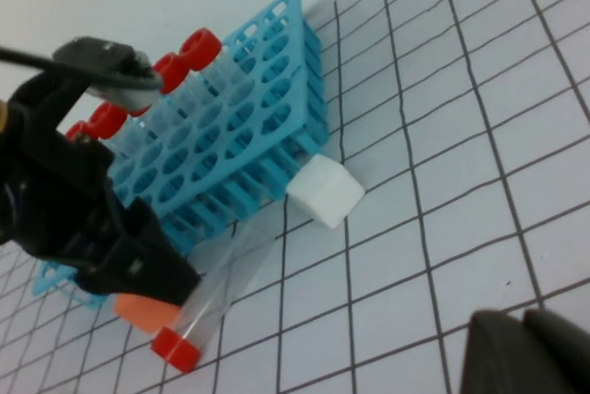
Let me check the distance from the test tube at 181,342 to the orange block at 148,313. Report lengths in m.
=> about 0.051 m
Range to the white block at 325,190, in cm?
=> about 40.9 cm
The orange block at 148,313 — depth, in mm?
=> about 462 mm
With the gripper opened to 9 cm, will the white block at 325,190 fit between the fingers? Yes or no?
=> yes
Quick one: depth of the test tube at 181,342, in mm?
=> about 418 mm
